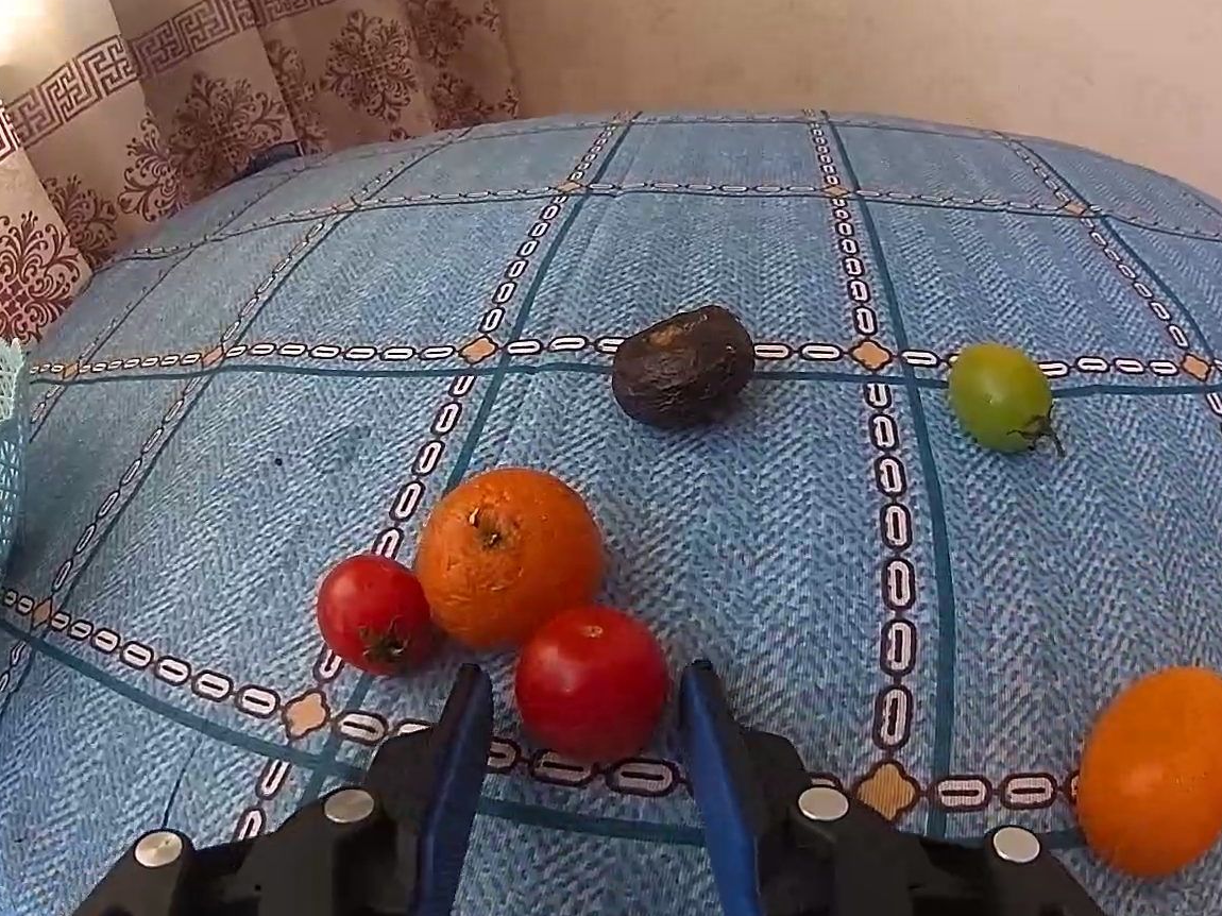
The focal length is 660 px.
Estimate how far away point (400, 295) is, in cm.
24.2
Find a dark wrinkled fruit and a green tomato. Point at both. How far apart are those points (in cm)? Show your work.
Dark wrinkled fruit: pixel (683, 367), depth ~ 15.8 cm
Green tomato: pixel (999, 395), depth ~ 13.9 cm
Difference across the image ~ 8.0 cm
Depth difference = 15.8 - 13.9 = 1.9 cm
Distance = sqrt(difference across the image**2 + depth difference**2) = sqrt(8.0**2 + 1.9**2) = 8.2 cm
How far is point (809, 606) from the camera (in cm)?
13.4
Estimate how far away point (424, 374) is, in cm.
20.8
